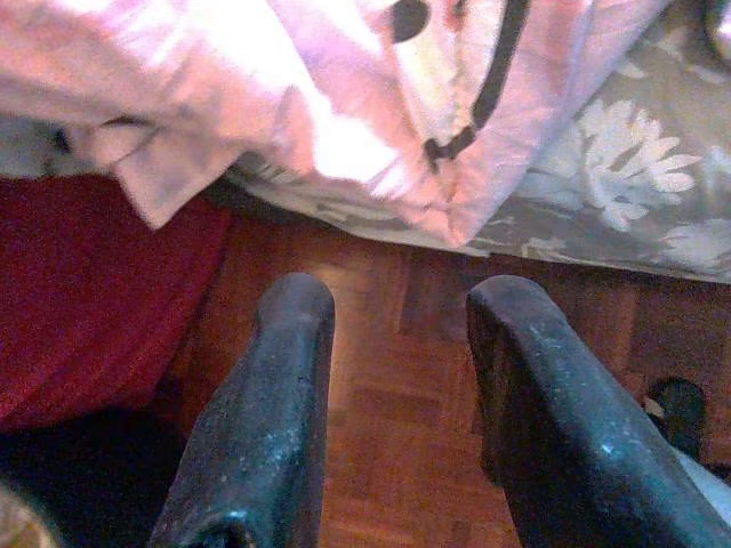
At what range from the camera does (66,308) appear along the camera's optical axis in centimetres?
43.7

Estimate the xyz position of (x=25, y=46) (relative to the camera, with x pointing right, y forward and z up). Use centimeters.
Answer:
(-15.1, 19.8, 10.0)

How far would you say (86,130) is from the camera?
26.0 centimetres

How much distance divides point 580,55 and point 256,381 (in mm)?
208

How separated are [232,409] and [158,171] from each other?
0.843 ft

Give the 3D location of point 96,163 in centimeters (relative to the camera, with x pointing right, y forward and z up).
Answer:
(-17.0, 28.0, 6.9)

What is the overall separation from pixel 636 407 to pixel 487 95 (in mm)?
179

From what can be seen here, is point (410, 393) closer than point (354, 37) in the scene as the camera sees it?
No

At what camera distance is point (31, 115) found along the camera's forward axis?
0.769ft

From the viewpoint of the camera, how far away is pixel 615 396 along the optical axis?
61mm

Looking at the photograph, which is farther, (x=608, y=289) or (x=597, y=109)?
(x=608, y=289)

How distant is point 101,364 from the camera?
51.2cm

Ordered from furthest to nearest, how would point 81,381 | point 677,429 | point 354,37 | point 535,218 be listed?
point 677,429 > point 81,381 > point 535,218 > point 354,37

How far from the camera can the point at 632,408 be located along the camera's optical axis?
6.0 centimetres

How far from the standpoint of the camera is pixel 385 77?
0.227 meters

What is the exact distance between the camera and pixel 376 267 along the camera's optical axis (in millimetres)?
679

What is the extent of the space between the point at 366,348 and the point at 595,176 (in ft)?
1.522

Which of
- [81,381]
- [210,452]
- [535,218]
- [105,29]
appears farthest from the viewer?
[81,381]

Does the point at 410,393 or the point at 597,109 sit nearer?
the point at 597,109

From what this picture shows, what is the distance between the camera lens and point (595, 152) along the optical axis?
0.262 metres

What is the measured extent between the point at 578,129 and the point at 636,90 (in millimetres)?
33

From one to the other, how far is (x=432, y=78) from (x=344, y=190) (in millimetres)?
77

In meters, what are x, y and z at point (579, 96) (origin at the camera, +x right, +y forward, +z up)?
(0.103, 0.223, 0.088)
